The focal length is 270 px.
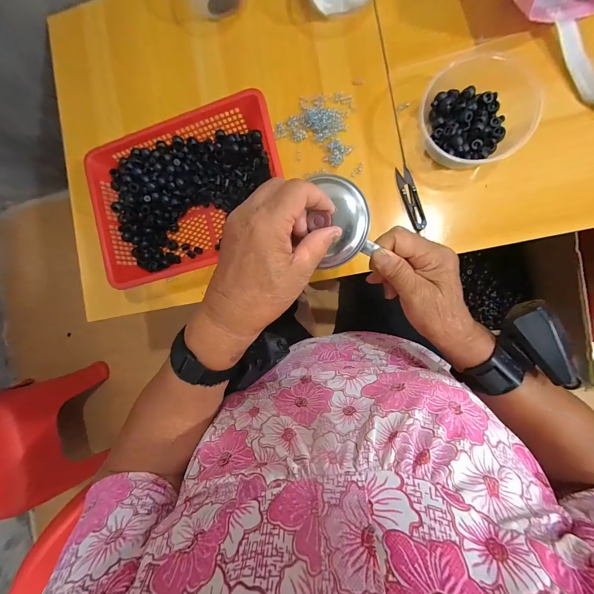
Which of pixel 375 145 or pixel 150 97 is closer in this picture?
pixel 375 145

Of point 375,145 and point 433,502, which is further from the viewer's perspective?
point 375,145

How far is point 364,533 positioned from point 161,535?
13.3 cm

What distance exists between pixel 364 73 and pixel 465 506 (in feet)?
1.790

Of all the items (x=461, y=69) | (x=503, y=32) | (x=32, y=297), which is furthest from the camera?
(x=32, y=297)

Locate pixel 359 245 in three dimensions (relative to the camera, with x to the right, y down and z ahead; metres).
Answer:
(0.056, -0.047, 0.244)

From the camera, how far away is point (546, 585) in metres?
0.133

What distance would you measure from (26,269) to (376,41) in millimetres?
1530

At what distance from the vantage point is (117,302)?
0.493 m

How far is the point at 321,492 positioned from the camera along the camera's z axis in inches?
6.87

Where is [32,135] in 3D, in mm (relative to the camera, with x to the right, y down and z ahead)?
(-920, -563, 938)

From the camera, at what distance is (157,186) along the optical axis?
430 millimetres

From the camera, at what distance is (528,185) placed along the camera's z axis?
39.7 centimetres

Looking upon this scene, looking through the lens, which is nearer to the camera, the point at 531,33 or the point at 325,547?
the point at 325,547

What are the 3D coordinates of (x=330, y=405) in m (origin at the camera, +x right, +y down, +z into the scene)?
(0.032, 0.103, 0.258)

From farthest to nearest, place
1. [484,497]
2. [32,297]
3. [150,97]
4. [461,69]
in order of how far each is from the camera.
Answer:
[32,297] → [150,97] → [461,69] → [484,497]

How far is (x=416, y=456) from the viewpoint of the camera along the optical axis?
0.188 m

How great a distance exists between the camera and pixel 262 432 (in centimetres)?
22.6

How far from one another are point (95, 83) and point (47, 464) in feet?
3.744

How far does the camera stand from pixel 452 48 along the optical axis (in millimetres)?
401

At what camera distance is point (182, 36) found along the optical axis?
0.478 m

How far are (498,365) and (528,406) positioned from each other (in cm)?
4.5

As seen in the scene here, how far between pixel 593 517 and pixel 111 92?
0.818 m
